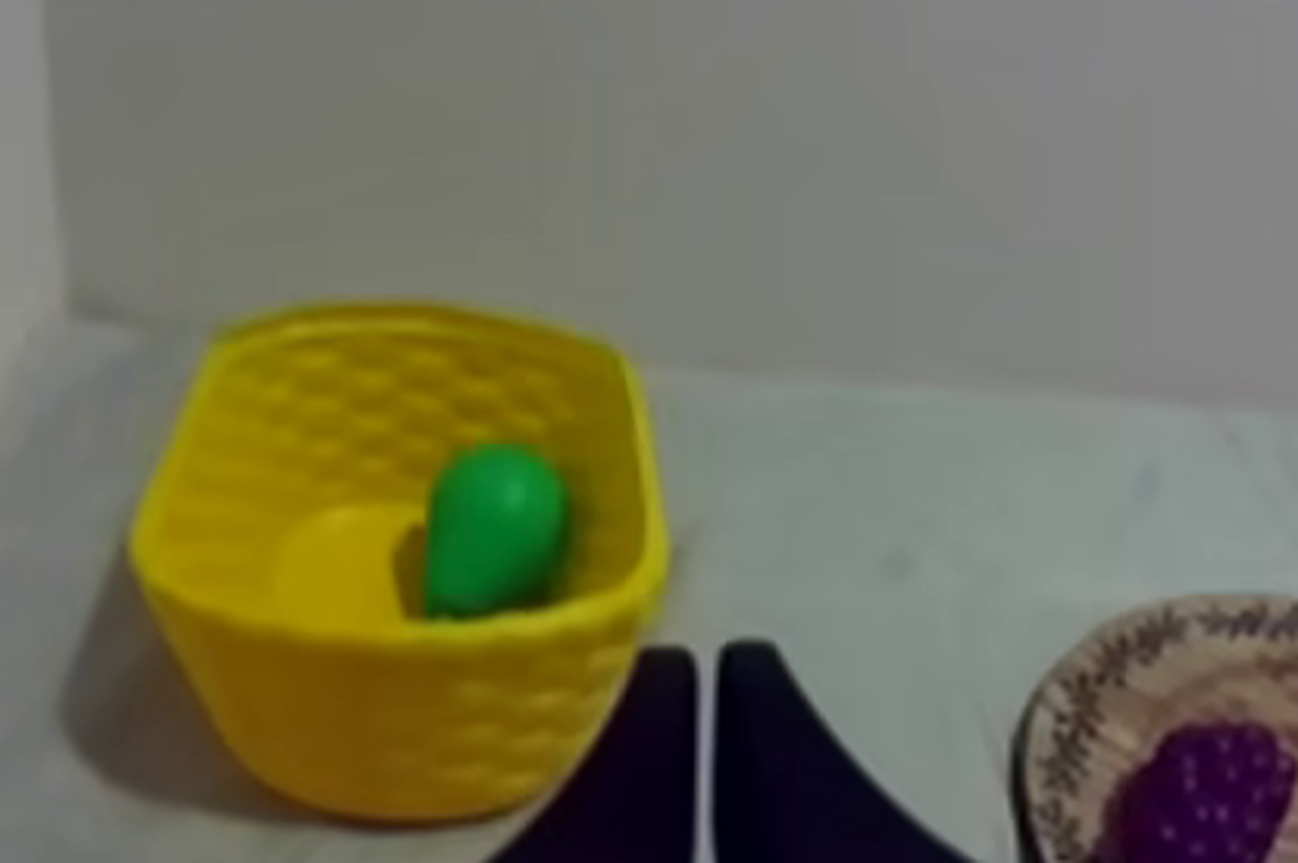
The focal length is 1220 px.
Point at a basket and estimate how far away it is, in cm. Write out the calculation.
Pixel: (401, 720)
Opposite edges: (132, 564), (664, 564)
Size in pixels = 664 - 132 = 532 px
Actual size ≈ 18.2 cm
Distance from the camera = focal length * actual size / size in pixels = 1220 * 18.2 / 532 = 41.7 cm
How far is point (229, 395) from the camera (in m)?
0.512
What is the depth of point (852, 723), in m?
0.513
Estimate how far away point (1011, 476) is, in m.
0.702
